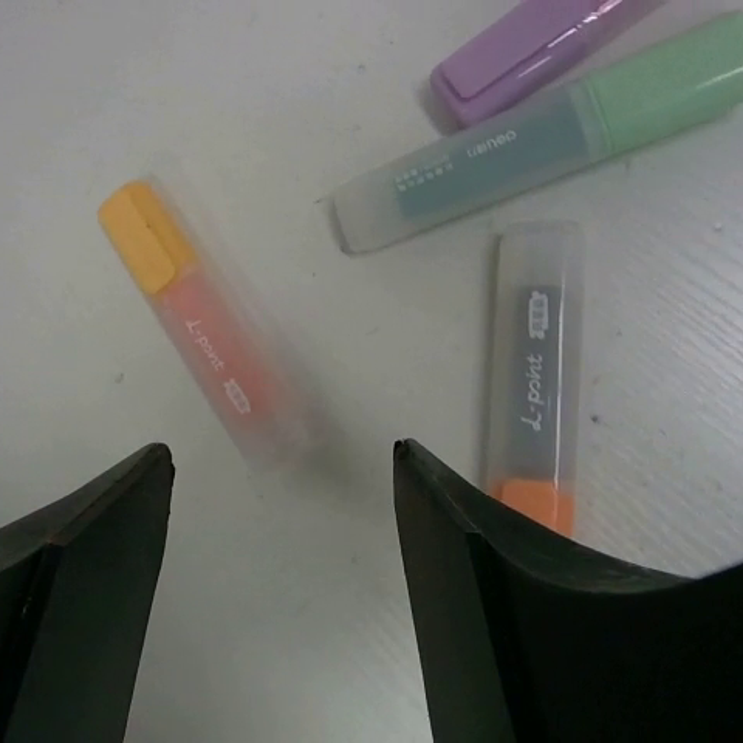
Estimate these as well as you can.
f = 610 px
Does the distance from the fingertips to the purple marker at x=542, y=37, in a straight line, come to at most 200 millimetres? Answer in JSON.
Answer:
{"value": true}
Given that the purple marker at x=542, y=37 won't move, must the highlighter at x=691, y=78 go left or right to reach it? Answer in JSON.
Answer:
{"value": "left"}
